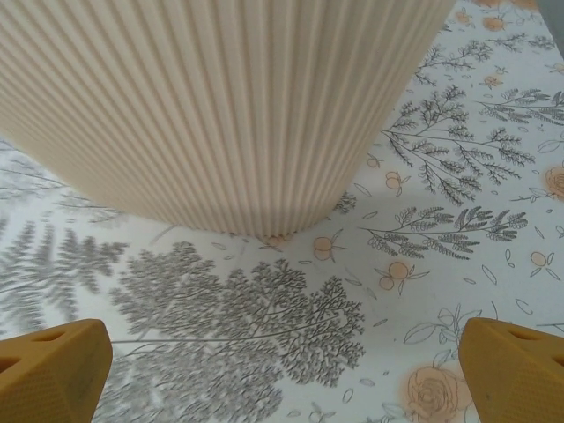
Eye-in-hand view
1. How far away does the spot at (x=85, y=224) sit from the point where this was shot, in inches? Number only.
8.5
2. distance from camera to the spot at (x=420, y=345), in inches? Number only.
7.5
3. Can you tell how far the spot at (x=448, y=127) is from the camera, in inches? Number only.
10.1
